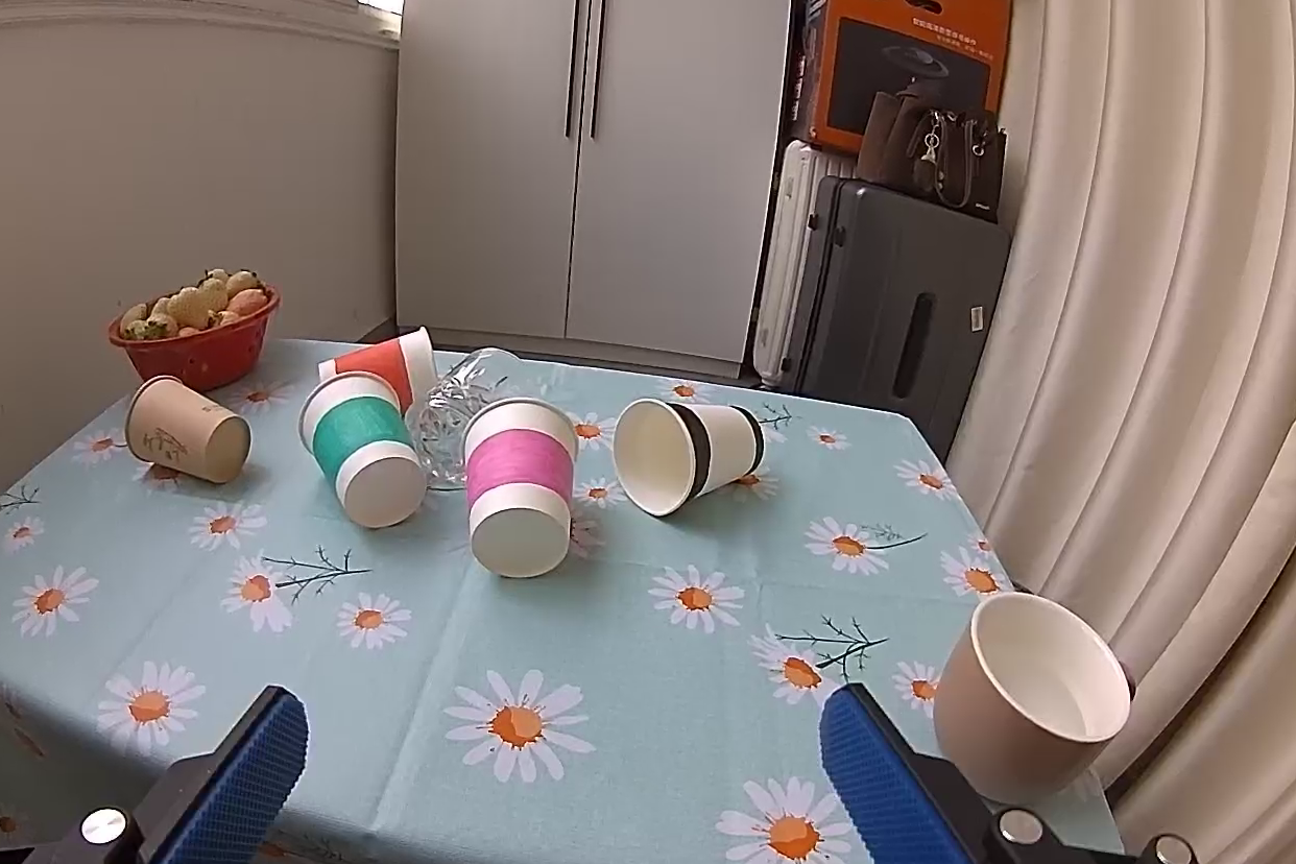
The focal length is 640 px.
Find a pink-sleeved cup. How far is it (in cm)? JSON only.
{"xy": [517, 444], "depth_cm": 36.7}
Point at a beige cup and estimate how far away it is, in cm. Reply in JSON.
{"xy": [175, 425], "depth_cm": 39.7}
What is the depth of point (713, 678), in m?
0.311
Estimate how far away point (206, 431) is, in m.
0.396
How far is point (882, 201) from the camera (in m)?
0.960
